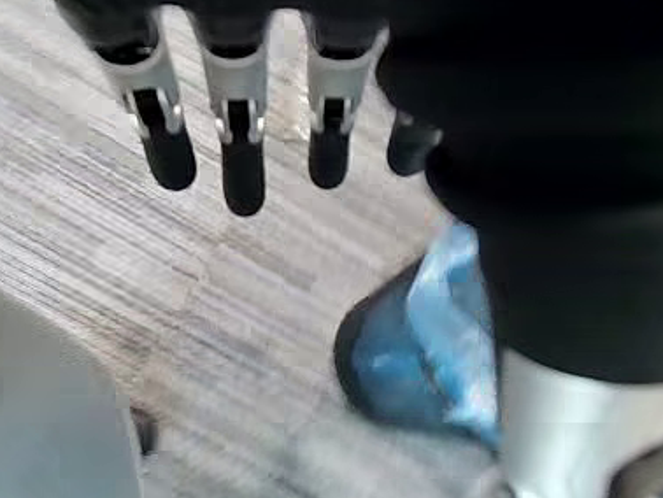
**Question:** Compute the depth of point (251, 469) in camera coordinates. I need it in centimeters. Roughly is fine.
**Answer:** Roughly 55 centimeters

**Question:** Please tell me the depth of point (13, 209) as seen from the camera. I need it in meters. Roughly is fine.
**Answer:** Roughly 0.55 meters

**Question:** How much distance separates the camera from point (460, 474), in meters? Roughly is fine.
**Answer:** Roughly 0.64 meters

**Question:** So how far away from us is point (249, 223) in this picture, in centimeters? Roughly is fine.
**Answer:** Roughly 64 centimeters

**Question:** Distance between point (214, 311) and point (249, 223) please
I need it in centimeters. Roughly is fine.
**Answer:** Roughly 12 centimeters

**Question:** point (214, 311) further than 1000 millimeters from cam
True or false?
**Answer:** False

